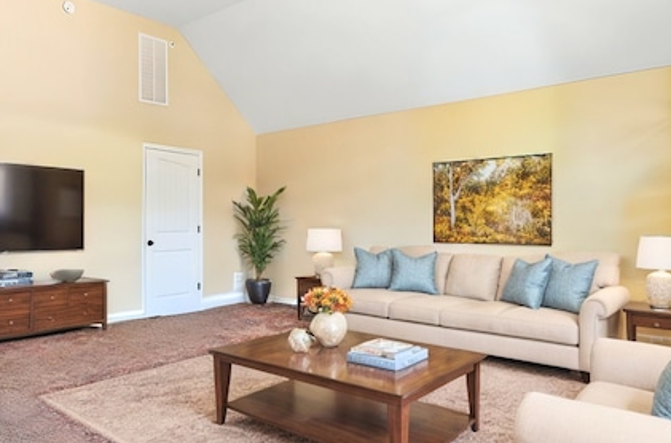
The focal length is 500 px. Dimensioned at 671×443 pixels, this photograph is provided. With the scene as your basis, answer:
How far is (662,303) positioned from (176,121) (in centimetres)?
545

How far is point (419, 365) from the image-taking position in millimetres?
2617

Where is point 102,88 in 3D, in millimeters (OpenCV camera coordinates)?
(-2739, -1563, 5596)

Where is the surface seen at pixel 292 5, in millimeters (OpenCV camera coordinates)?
(-490, -2307, 5431)

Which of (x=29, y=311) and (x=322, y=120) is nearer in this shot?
(x=29, y=311)

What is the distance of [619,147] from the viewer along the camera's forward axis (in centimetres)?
482

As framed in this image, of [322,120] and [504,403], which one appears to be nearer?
[504,403]

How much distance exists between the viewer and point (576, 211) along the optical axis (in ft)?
16.4

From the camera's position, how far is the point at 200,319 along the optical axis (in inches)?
231

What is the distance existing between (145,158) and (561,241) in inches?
185

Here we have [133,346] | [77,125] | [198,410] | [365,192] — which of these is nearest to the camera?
[198,410]

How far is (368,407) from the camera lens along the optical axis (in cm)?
275

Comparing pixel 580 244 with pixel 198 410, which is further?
pixel 580 244

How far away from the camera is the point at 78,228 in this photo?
5.25 meters

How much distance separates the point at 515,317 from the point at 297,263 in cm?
355

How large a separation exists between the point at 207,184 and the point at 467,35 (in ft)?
12.2

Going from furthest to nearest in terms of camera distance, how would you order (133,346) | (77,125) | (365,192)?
(365,192)
(77,125)
(133,346)

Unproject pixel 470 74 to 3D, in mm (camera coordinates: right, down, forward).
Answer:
(1336, -1489, 5381)

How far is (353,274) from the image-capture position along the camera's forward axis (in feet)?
18.2

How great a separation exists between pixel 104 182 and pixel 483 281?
14.0ft

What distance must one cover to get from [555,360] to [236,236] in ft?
15.1

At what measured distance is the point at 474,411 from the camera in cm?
281

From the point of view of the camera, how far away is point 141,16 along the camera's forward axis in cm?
595
